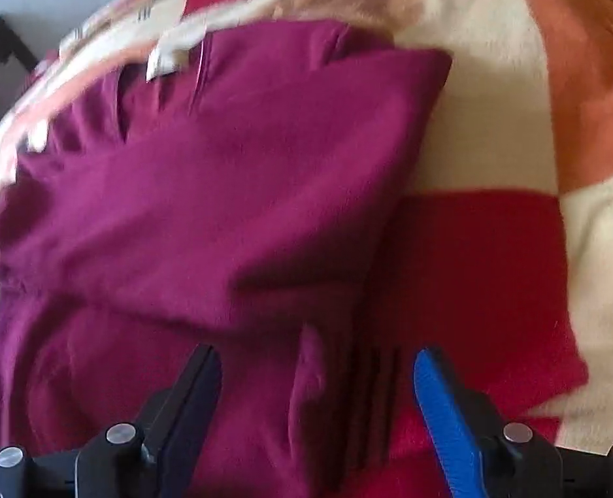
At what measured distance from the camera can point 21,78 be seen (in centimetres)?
151.7

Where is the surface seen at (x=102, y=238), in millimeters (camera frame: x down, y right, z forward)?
(-8, -140, 252)

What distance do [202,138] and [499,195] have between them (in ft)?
0.583

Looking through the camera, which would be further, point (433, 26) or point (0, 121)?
point (0, 121)

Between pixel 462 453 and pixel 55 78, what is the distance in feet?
1.974

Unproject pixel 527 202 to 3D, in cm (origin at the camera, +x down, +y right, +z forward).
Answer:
(-2.2, 10.4, 17.0)

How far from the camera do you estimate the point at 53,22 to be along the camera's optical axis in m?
1.282

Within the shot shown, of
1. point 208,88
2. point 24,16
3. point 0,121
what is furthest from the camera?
point 0,121

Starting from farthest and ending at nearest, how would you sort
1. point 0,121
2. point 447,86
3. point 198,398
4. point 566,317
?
point 0,121
point 447,86
point 566,317
point 198,398

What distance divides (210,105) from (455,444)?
238 mm

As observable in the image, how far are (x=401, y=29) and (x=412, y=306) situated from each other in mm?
164

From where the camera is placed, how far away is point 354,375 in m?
0.160

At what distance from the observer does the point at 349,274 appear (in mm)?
171

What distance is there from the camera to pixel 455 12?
209 mm

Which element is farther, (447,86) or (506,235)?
(447,86)

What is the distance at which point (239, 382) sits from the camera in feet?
0.566

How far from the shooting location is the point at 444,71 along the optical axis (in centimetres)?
17.8

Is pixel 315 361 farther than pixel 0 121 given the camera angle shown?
No

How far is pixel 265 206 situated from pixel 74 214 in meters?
0.185

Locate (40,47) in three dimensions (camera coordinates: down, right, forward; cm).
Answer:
(-93.4, -123.2, 139.5)

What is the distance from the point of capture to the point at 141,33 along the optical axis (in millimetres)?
368

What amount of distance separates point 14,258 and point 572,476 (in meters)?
0.377

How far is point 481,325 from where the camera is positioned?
0.503 ft
